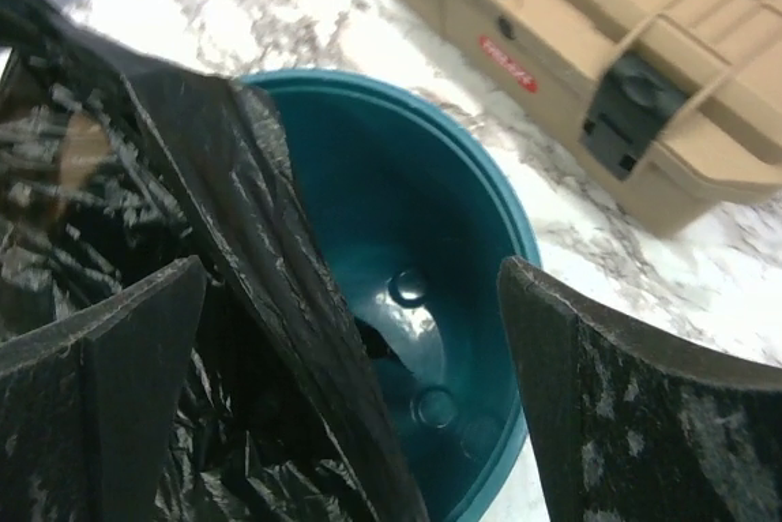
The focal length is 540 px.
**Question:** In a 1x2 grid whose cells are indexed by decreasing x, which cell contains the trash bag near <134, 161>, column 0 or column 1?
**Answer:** Column 1.

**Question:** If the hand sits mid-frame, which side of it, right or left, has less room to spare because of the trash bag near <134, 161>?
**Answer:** Left.

